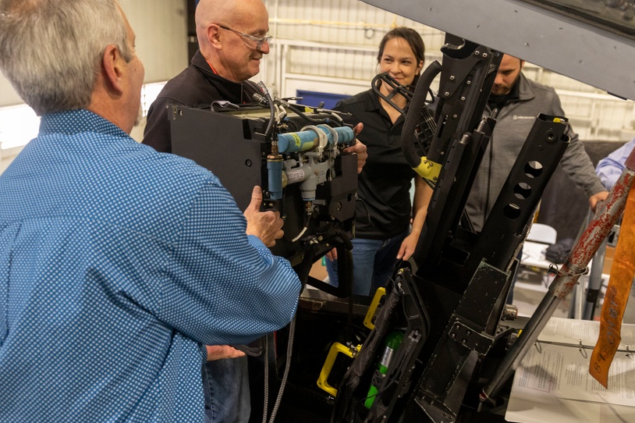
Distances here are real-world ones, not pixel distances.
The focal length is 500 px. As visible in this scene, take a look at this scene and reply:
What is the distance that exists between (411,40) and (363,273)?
4.32 ft

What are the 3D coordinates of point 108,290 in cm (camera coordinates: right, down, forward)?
(-37, 14, 88)

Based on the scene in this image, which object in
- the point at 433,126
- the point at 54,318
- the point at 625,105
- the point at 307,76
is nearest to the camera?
the point at 54,318

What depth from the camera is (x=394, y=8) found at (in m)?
1.15

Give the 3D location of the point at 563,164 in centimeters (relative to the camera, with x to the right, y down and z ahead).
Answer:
(136, -26, 276)

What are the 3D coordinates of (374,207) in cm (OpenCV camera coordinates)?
(32, -2, 283)

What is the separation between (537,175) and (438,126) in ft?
1.01

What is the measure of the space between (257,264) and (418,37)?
2033 mm

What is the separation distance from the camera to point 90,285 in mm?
861

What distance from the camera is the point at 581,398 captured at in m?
1.50

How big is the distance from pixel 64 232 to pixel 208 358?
695 mm

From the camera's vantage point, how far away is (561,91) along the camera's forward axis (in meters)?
6.80

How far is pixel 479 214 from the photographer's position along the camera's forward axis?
112 inches

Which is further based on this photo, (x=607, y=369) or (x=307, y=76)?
(x=307, y=76)

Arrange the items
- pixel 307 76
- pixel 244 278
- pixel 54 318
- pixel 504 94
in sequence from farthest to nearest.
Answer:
pixel 307 76
pixel 504 94
pixel 244 278
pixel 54 318

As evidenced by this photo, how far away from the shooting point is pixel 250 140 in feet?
4.80

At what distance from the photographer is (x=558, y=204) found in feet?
18.3

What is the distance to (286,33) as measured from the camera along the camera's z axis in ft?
25.4

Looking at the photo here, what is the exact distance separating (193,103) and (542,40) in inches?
51.3

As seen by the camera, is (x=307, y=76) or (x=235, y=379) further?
(x=307, y=76)

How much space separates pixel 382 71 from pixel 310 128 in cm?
128

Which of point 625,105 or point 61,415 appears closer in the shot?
point 61,415

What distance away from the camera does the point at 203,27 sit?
2077mm
